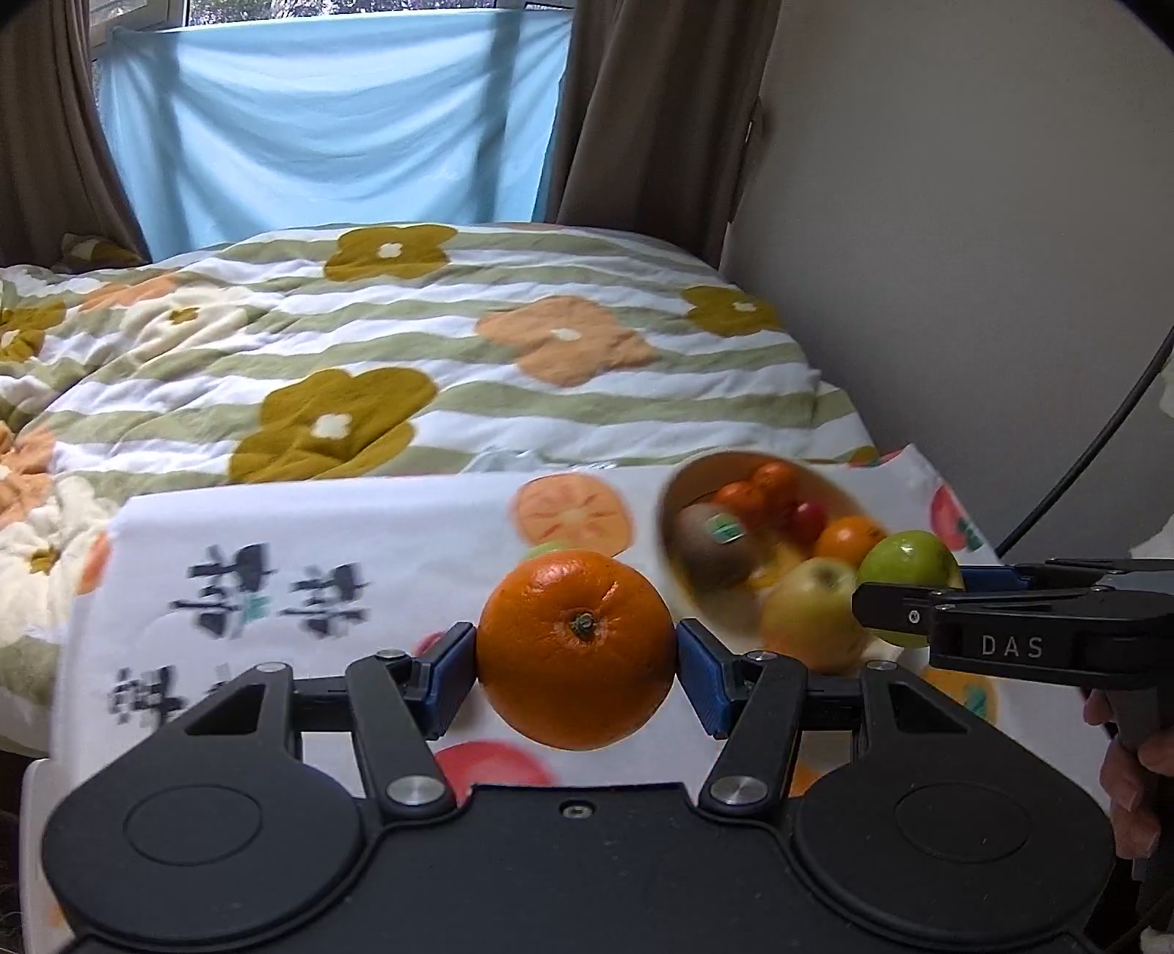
width of the kiwi in scene: 5cm.
the green stem stub distance from viewpoint: 13cm.
greater camera distance (the kiwi, the green fruit located at (910, 558)): The kiwi.
